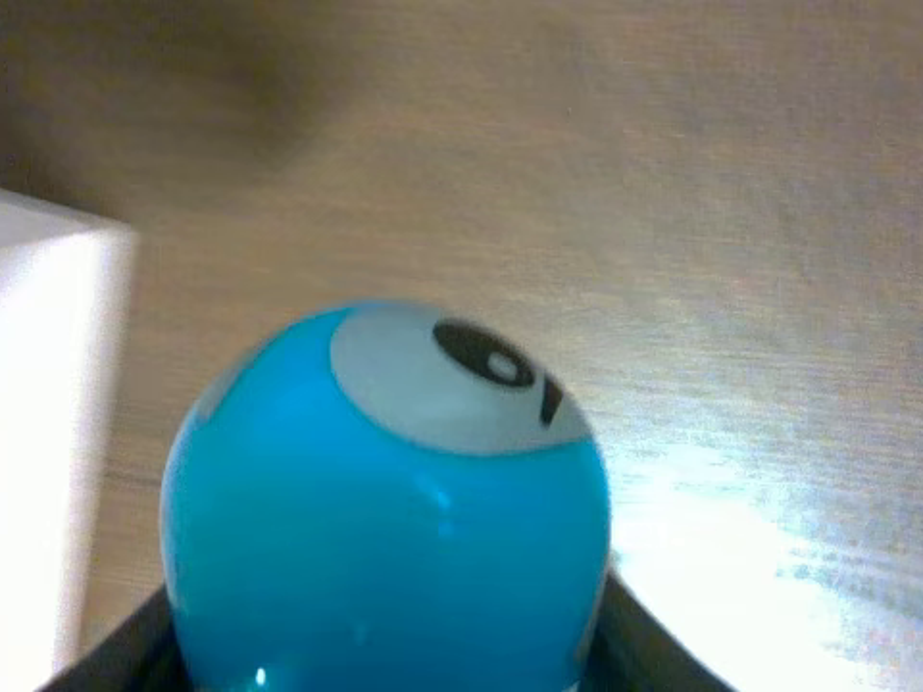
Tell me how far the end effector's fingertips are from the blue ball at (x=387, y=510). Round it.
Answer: 4 centimetres
